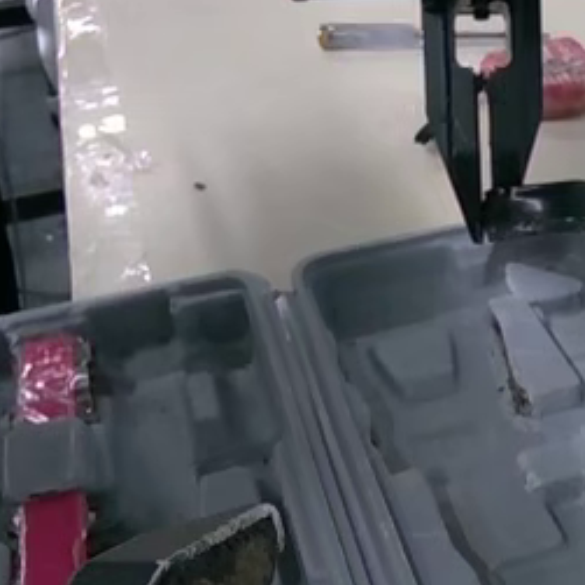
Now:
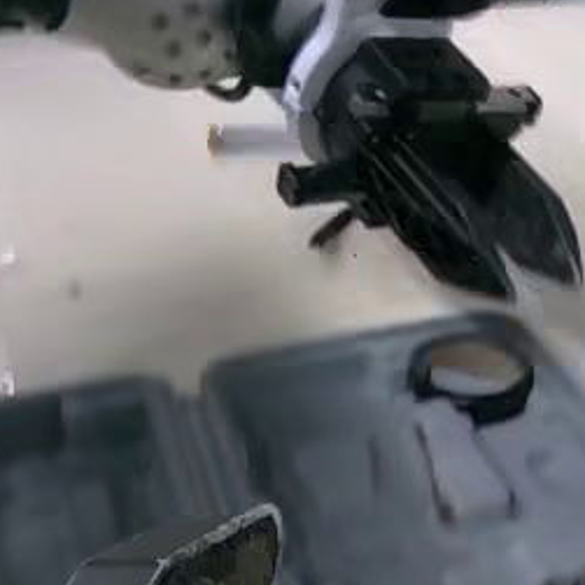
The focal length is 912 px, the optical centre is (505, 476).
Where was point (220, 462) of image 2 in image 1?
[313, 353]
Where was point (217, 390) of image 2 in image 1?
[310, 285]
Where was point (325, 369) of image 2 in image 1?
[406, 265]
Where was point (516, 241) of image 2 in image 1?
moved
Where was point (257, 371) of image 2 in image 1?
[344, 268]
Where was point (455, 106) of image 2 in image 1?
moved
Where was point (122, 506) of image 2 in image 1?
[227, 393]
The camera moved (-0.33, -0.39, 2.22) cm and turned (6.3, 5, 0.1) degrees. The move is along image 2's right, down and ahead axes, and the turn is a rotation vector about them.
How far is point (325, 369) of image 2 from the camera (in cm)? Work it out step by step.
In image 1: (406, 265)
Lens distortion: small
Without the rotation = (406, 265) rotated by (-6.3, -5, -0.1) degrees = (327, 367)
Disparity in x = 327 - 325 = 2 px, too small to triangulate
Estimated depth ≈ 32.0 cm
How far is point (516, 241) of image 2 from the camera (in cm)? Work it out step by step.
In image 1: it moved, so can't triangulate
Estimated depth ≈ 34.7 cm
